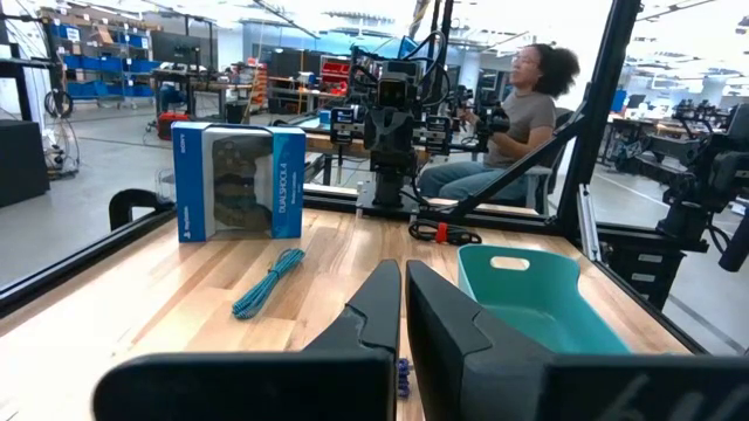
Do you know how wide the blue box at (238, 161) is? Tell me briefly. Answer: 175 mm, roughly.
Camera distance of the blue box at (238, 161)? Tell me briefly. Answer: Roughly 550 mm.
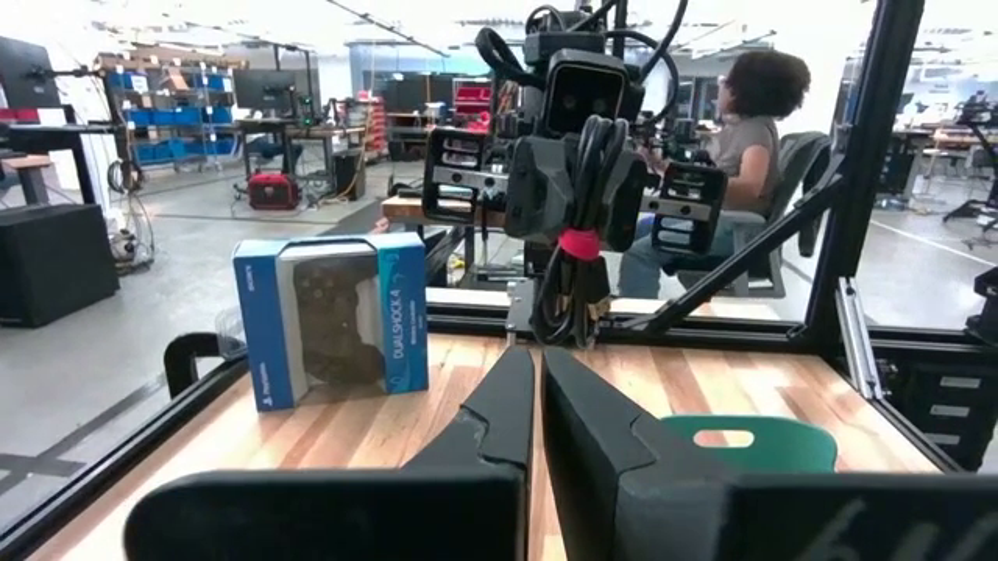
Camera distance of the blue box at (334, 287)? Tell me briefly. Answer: Roughly 510 mm.
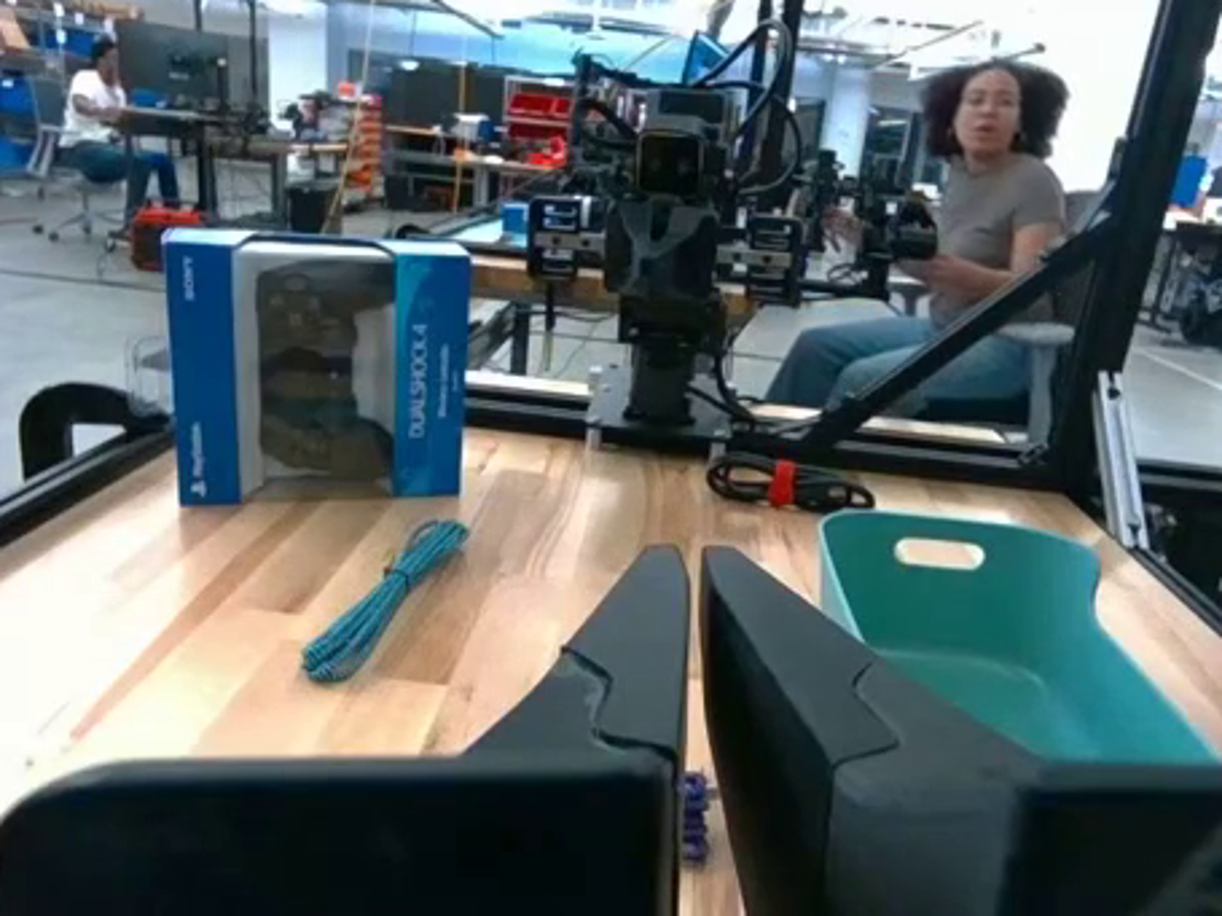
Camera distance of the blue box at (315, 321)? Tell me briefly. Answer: Roughly 550 mm.
